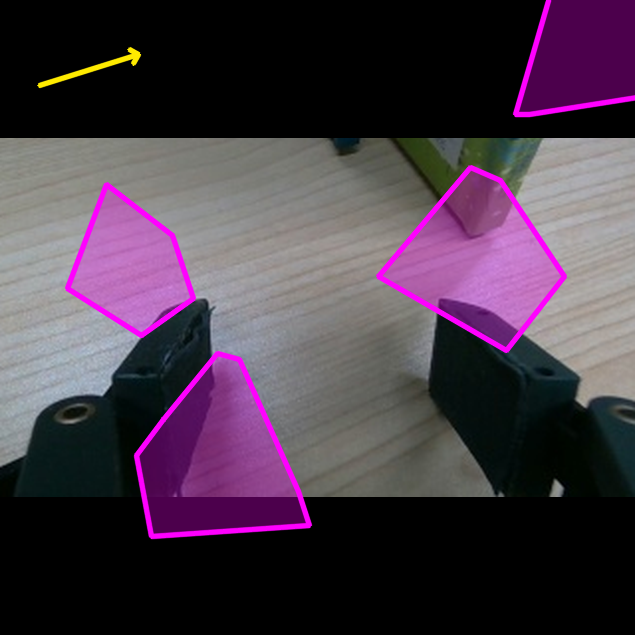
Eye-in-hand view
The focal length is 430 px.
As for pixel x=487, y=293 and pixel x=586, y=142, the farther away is pixel x=586, y=142.
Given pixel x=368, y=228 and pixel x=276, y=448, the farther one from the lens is pixel x=368, y=228.
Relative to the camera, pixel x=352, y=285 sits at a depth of 123 millimeters.
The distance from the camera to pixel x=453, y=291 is 124 millimeters.
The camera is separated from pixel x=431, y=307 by 121 millimeters.
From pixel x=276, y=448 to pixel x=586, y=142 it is 151 millimeters.
